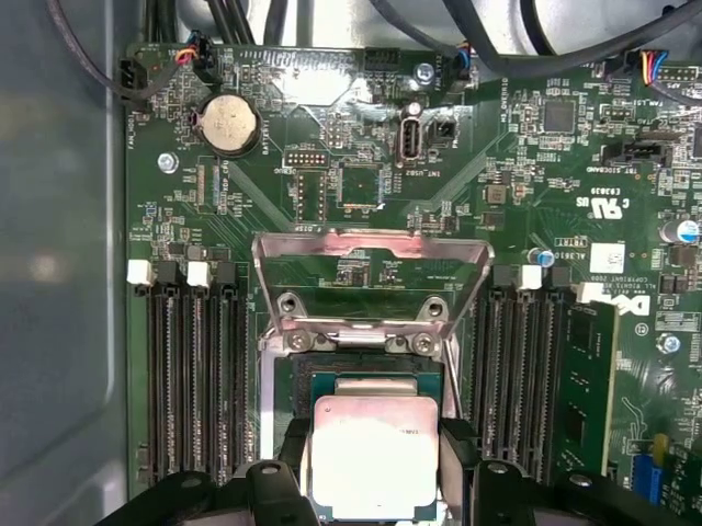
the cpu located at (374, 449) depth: 5.8 inches
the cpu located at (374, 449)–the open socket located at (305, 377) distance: 1.4 inches
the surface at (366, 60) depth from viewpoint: 6.3 inches
